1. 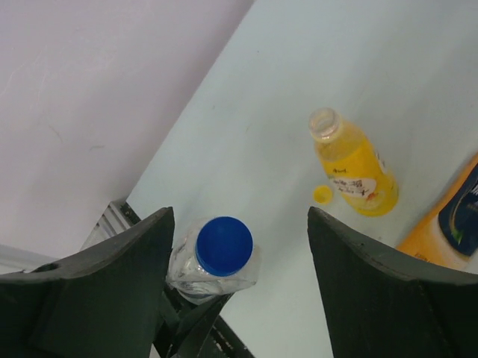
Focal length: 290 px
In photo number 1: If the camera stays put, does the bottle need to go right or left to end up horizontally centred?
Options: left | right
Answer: left
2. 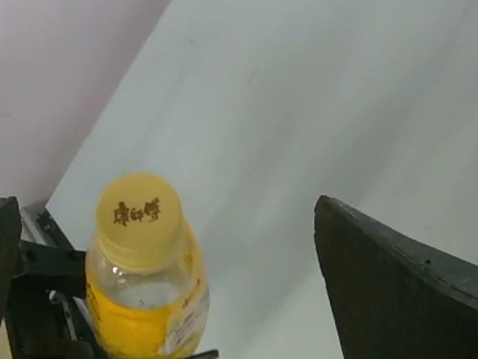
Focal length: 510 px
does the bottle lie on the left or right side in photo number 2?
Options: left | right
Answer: left
